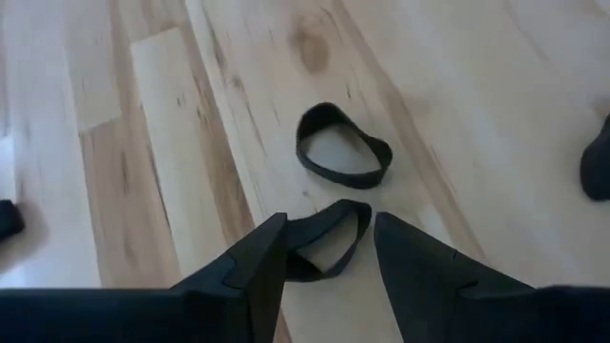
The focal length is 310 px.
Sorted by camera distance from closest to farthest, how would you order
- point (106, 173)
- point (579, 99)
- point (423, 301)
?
point (423, 301) < point (579, 99) < point (106, 173)

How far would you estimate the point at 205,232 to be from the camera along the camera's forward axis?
162 millimetres

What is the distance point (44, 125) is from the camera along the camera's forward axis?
0.634 feet

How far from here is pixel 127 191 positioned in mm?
174

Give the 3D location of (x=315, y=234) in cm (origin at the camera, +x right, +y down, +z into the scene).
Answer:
(0.4, 2.9, 15.0)

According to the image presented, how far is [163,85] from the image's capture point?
19.0 cm

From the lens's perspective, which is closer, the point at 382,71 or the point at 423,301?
the point at 423,301

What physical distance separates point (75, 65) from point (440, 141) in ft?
0.770

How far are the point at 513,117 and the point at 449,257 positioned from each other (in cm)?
12.4

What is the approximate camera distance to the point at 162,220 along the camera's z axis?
0.547 feet

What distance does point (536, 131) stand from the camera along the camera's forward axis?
0.509 ft

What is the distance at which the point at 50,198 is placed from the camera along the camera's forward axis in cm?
17.9

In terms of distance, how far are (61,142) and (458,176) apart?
9.09 inches

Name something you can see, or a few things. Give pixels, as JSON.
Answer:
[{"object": "small black rubber band", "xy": [324, 239]}]

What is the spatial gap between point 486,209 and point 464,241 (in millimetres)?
19

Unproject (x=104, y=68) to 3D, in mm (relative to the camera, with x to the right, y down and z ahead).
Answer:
(-133, -69, 200)

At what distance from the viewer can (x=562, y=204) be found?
14.5 centimetres

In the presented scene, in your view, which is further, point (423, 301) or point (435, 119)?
point (435, 119)
